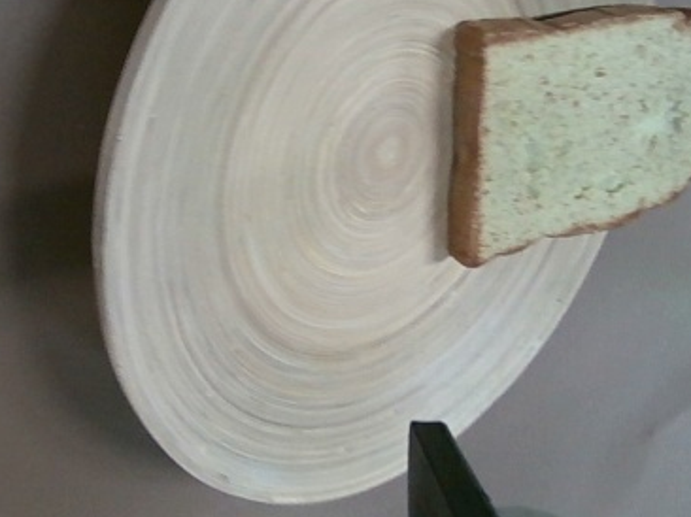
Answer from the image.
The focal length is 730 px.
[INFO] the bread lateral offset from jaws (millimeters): 167 right
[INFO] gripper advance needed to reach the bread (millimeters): 176
